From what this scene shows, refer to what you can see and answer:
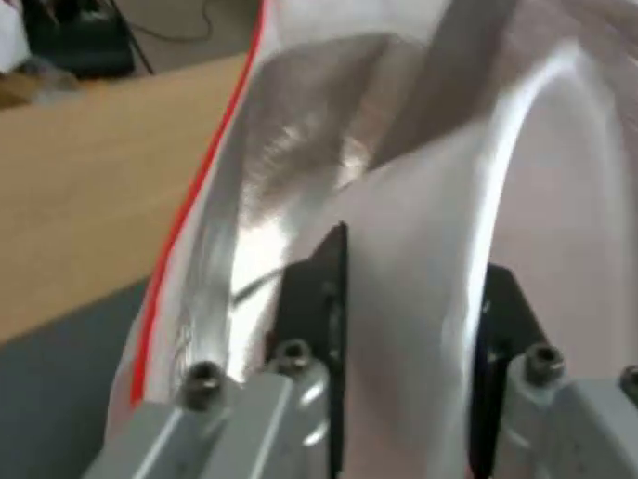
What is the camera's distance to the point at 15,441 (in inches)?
13.79

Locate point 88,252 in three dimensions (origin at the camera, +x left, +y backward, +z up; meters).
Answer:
(0.221, -0.451, -0.010)

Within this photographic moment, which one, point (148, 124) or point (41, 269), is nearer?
point (41, 269)

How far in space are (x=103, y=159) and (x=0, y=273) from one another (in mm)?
140

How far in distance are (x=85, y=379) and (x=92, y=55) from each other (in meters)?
1.57

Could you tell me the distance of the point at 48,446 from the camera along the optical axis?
0.35 meters

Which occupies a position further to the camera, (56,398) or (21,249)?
(21,249)

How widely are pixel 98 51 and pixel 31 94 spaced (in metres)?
0.34

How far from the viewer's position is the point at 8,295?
41.4 cm

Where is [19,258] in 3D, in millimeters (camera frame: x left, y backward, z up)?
(277, -436, -13)

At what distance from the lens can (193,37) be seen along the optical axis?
2.06m

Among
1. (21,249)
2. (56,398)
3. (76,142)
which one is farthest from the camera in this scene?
(76,142)

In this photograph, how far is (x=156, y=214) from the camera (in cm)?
49.0

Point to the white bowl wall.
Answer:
[412, 322]

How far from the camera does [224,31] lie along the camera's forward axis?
2.13 m

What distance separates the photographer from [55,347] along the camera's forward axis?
15.49 inches

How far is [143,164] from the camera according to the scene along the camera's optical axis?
0.53 meters

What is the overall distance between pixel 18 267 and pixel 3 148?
0.13m
